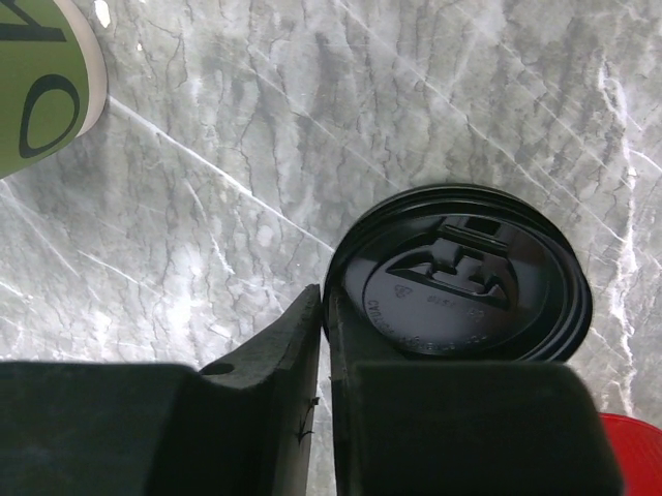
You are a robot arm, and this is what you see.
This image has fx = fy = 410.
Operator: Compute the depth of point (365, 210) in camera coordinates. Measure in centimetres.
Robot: Its depth is about 16.3 centimetres.
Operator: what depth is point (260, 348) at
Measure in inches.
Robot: That's 3.5 inches.
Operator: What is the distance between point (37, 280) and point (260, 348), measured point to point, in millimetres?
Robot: About 177 millimetres.
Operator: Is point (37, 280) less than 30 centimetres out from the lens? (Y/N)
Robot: Y
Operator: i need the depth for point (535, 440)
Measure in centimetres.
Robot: 3.0 centimetres, roughly.
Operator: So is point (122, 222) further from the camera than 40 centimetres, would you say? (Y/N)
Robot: N
